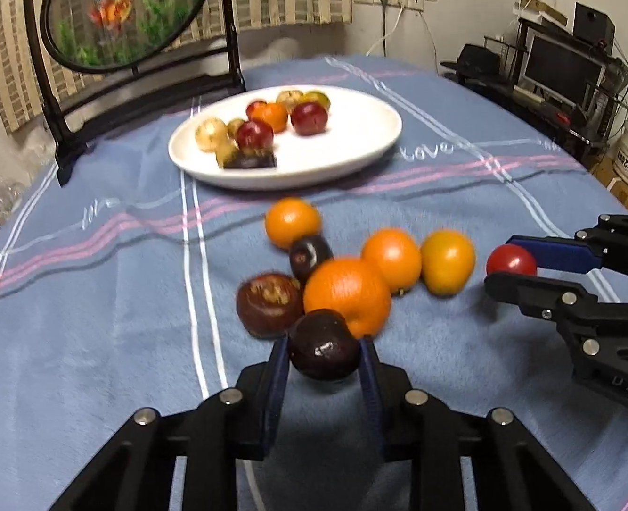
Question: Does the yellow-orange fruit at (447, 262) appear closer to the camera than the dark plum at (324, 346) in this picture?
Answer: No.

Question: What is the direct line distance between the point at (461, 446) and the brown fruit at (268, 304) (inches)? Reply in plain English.
Answer: The brown fruit at (268, 304) lies at a distance from the point at (461, 446) of about 4.6 inches.

Question: How far is the point at (111, 426) located from the point at (278, 230) (inches)? Reply in plain English.
Answer: Taking depth into account, the point at (111, 426) and the point at (278, 230) are 6.5 inches apart.

Question: Say the depth of the point at (278, 230). Answer in inches. Reply in plain English.
Answer: The point at (278, 230) sits 7.4 inches from the camera.

Question: Find the distance between the dark plum at (324, 346) and the yellow-orange fruit at (447, 262). Answer in inches. Reply in plain English.
Answer: Straight-line distance, the dark plum at (324, 346) to the yellow-orange fruit at (447, 262): 3.7 inches.

Question: Along the viewing direction, how far away is the point at (337, 394) (inches)? Reply in plain English.
Answer: Measured from the camera, the point at (337, 394) is 5.3 inches away.

Question: Work out how far the point at (111, 426) is from the camera's viewpoint. Answer in inches. Reply in plain English.
Answer: The point at (111, 426) lies at roughly 4.5 inches from the camera.

